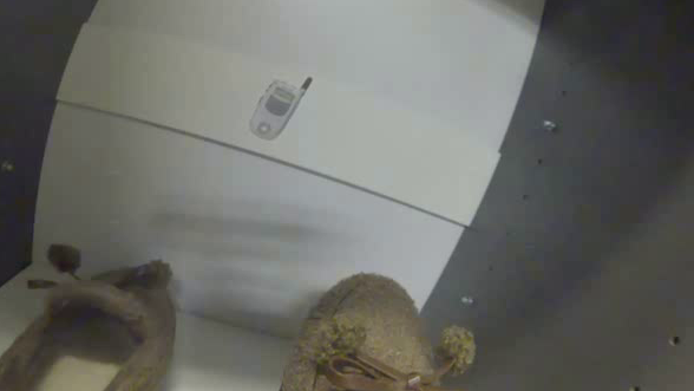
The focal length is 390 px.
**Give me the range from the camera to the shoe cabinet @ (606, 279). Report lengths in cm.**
16.2 centimeters

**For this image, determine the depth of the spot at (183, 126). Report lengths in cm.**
25.3 centimeters

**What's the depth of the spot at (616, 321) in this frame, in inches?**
5.6 inches

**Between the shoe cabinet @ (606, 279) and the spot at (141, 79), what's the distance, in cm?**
32.1 centimeters

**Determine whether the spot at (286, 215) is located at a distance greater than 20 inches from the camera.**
no

